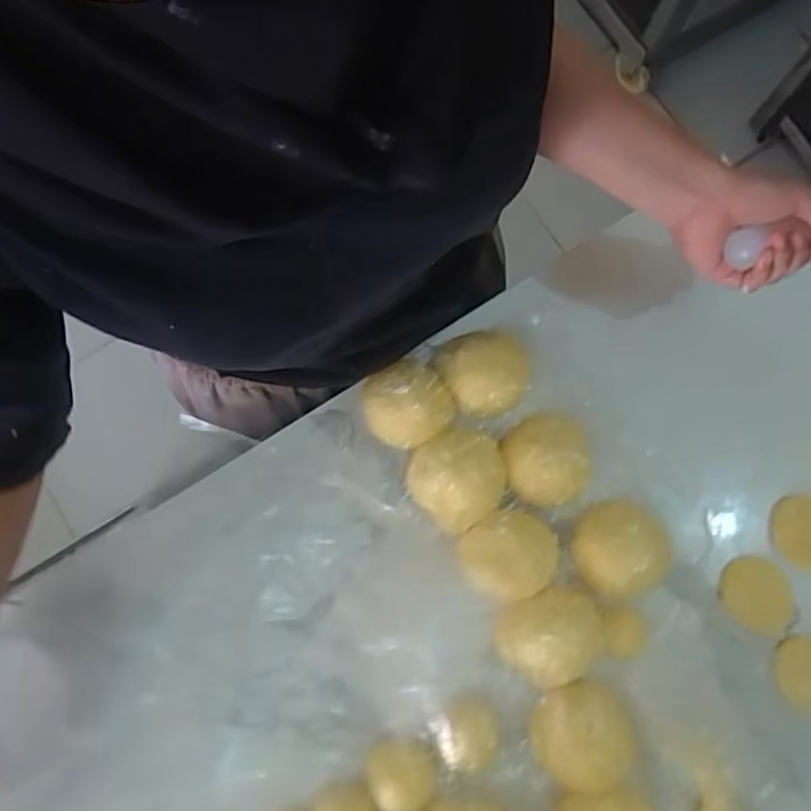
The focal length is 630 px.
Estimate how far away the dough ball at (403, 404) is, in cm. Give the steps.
Edges: (368, 429), (443, 381)
Actual size ≈ 6.9 cm
Size in pixels = sqrt((443 - 368)^2 + (429 - 381)^2) = 89 px
Distance = focal length * actual size / size in pixels = 630 * 6.9 / 89 = 48.8 cm
